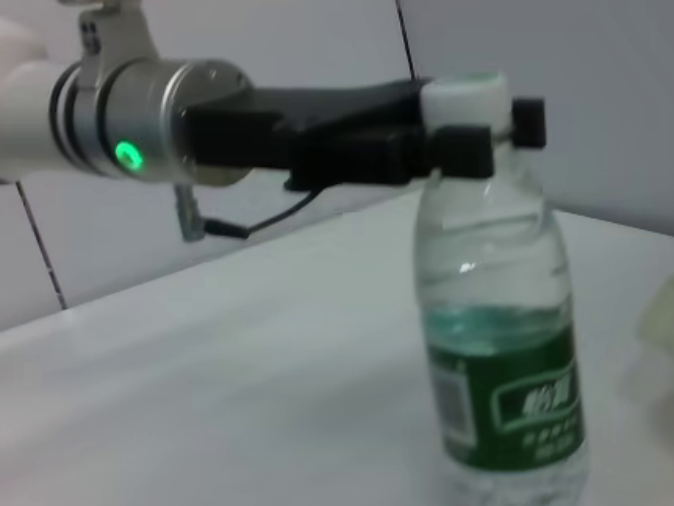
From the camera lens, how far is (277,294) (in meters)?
0.797

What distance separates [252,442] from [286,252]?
368 mm

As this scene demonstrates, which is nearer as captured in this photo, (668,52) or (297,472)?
(297,472)

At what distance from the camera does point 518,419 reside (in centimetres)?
36.5

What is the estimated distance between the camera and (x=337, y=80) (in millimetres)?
956

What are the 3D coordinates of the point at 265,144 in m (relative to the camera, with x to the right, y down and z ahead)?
(-0.029, -0.044, 0.388)

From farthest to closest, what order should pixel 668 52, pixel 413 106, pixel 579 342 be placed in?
pixel 668 52 → pixel 579 342 → pixel 413 106

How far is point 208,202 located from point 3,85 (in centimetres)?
42.9

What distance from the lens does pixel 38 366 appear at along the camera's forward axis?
76.1 cm

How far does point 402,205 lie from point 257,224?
0.149 m

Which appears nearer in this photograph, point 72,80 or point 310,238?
point 72,80

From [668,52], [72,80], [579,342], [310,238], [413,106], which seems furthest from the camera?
[310,238]

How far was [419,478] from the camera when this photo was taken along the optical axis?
1.558 ft

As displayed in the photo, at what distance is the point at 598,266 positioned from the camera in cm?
68.8

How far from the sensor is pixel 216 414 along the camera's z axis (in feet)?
1.979

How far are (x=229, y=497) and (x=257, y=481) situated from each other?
1.8 cm

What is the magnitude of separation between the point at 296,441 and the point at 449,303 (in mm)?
216

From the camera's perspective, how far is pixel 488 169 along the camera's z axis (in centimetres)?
34.4

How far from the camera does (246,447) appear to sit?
552 millimetres

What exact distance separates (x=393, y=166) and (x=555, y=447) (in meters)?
0.130

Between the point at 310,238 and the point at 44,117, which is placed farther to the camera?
the point at 310,238

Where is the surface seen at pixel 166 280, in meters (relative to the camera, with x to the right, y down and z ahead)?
(-0.160, 0.026, 0.907)

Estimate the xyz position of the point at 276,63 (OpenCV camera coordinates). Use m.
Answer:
(-0.058, -0.183, 0.928)
